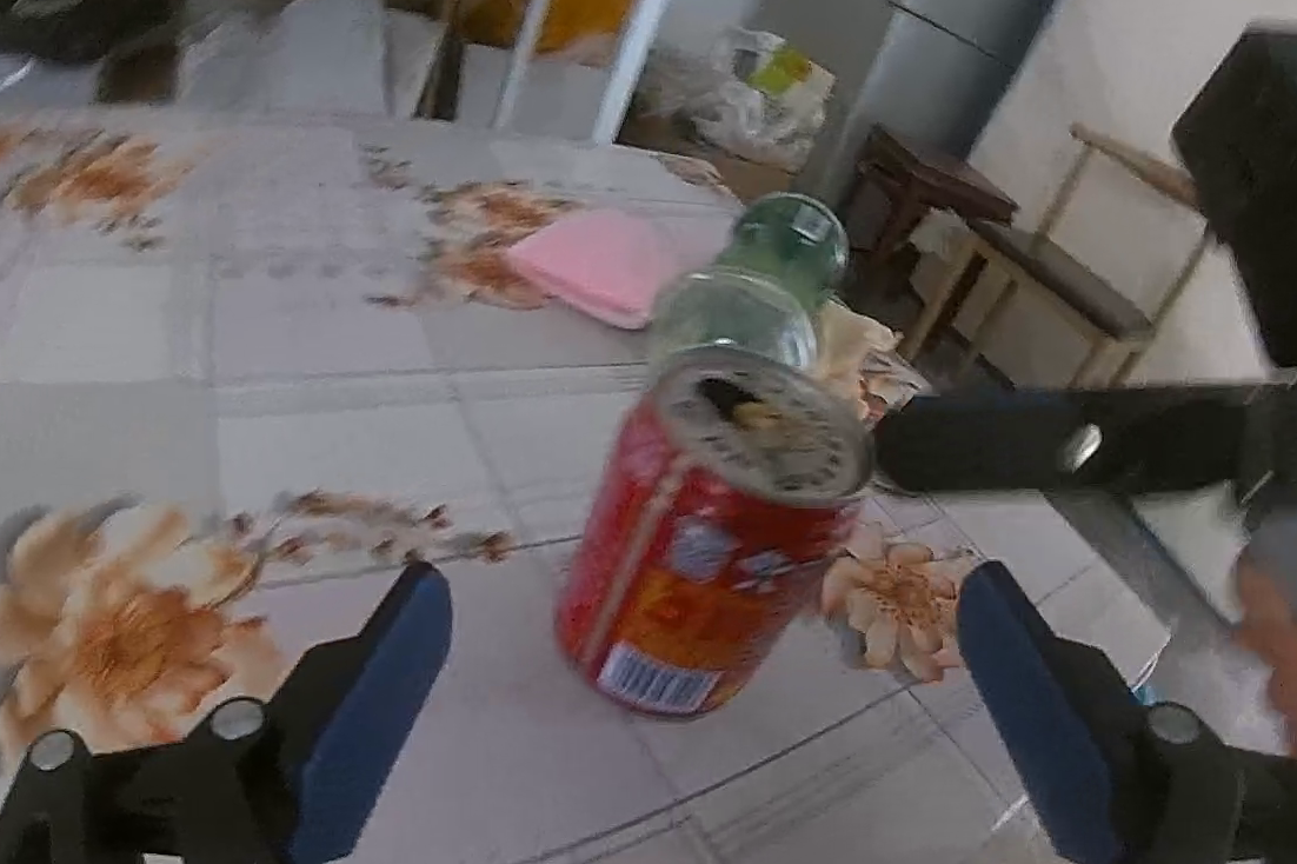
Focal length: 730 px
Q1. Ignore everything else; how wide is the red can at <738, 473>?
[A] 2.2 inches
[B] 1.2 inches
A1. A

Q2. Longest side of the red can at <738, 473> — how long?
[A] 1.2 inches
[B] 2.2 inches
[C] 3.9 inches
A2. C

Q3. Of the red can at <738, 473> and the pink sponge cloth at <607, 266>, which one is farther from the camera?
[A] the pink sponge cloth
[B] the red can
A3. A

